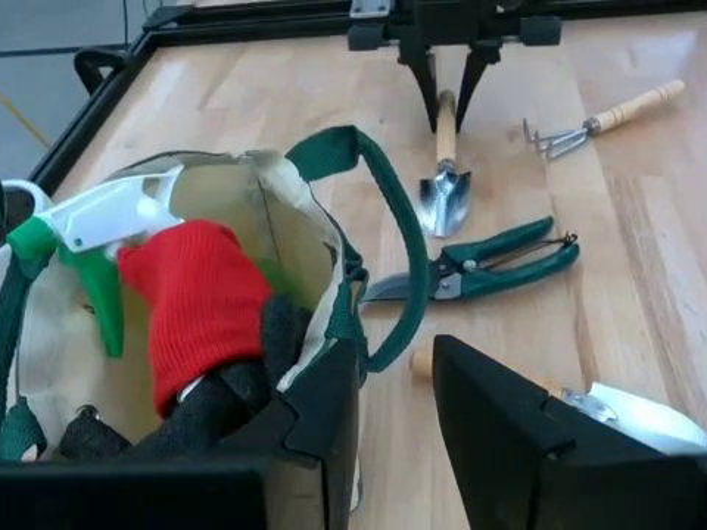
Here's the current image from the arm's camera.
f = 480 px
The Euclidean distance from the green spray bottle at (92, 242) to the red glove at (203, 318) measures 75 mm.
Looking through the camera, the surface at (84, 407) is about 200 mm away.
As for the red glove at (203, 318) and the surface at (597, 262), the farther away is the surface at (597, 262).
